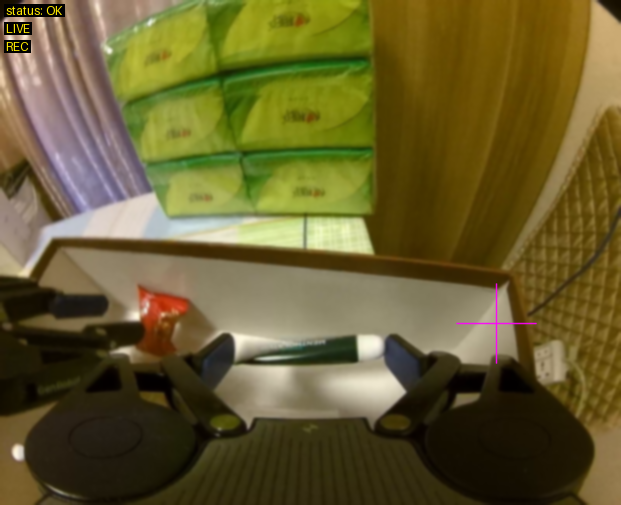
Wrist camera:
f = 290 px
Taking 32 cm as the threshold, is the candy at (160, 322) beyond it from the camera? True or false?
false
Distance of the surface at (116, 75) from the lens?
The depth is 20.1 cm.
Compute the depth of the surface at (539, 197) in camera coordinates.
Somewhere near 48.7 cm.
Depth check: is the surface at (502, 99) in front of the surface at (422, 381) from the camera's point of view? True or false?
false
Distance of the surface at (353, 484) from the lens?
I'd estimate 4.0 cm.
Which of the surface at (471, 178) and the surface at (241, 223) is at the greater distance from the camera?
The surface at (471, 178), by depth.
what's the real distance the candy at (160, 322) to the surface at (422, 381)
About 19.7 cm apart.
